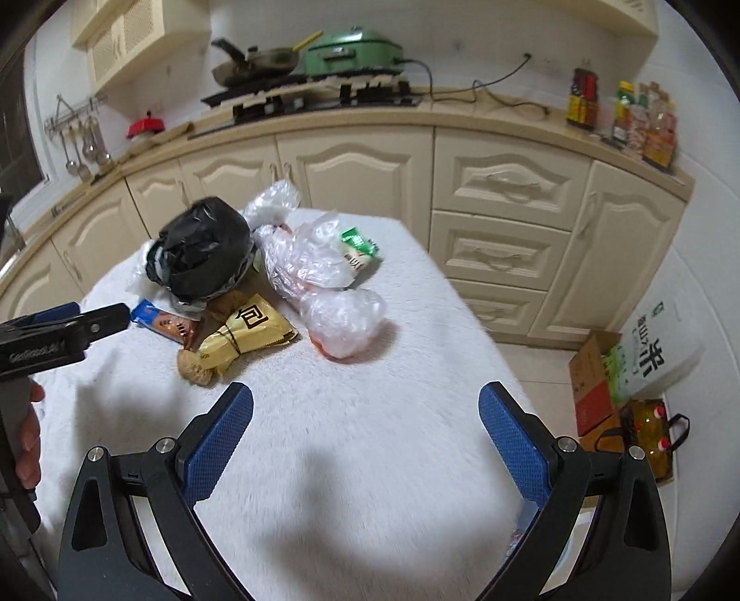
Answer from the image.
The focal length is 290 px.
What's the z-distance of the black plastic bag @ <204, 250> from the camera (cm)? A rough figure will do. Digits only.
16

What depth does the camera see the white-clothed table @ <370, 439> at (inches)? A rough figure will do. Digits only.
5

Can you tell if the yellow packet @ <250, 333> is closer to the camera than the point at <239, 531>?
no

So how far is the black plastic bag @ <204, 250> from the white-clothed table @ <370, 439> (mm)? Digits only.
151

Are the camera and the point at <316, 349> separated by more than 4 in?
yes

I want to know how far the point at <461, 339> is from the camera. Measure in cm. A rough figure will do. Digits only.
17

